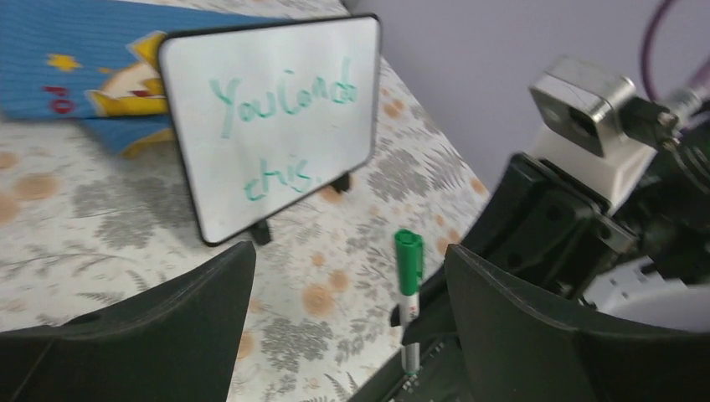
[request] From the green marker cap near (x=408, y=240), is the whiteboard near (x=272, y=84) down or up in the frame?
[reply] up
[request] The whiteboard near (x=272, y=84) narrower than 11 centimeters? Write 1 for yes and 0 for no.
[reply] 0
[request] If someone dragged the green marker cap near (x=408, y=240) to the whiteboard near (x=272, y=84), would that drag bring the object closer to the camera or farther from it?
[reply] farther
